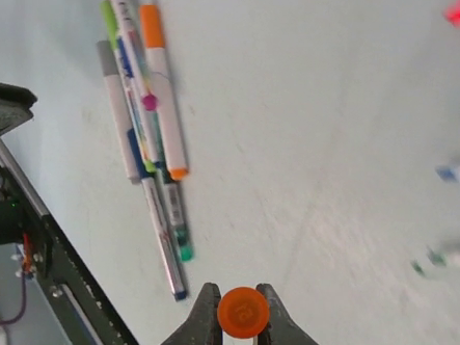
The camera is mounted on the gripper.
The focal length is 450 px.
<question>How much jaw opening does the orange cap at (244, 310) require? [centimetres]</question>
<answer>I'd say 1.3 centimetres.</answer>
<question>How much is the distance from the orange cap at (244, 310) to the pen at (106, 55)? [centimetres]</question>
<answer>~32.6 centimetres</answer>
